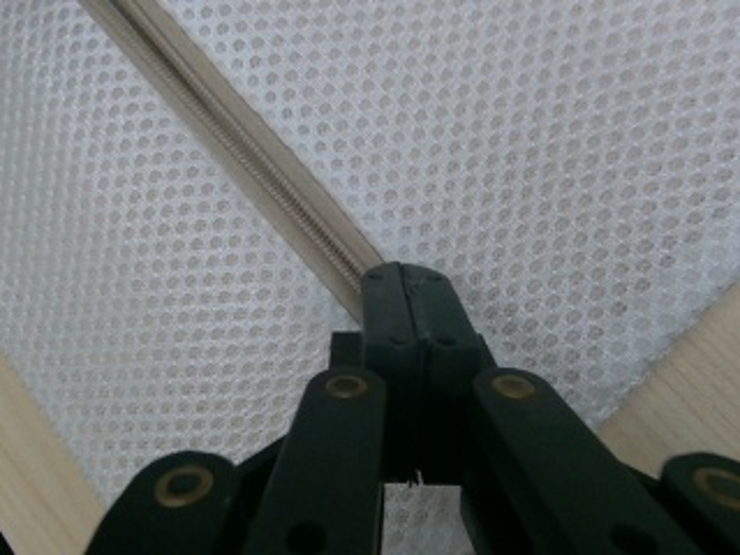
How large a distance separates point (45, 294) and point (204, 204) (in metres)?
0.050

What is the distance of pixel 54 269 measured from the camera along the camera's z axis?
12.8 cm

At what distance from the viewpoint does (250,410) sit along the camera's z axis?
11.6 centimetres

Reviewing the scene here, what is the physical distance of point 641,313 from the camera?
0.105m

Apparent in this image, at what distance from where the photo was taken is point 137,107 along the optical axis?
0.127m

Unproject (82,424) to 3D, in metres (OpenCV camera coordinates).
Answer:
(-0.073, 0.037, 0.124)

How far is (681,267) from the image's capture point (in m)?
0.105

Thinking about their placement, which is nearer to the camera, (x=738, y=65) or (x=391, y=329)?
(x=391, y=329)

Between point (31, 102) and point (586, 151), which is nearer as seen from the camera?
point (586, 151)

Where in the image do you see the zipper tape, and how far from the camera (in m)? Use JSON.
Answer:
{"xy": [250, 139], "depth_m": 0.121}

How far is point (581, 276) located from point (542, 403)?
0.050m

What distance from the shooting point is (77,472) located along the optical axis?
0.124 m

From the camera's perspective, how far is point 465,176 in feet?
0.370

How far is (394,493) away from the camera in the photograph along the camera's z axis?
0.106m

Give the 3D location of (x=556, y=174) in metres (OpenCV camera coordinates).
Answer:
(0.040, -0.022, 0.110)

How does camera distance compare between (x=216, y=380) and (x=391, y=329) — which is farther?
(x=216, y=380)

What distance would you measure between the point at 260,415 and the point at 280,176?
0.056m

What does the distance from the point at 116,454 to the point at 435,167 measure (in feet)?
0.340
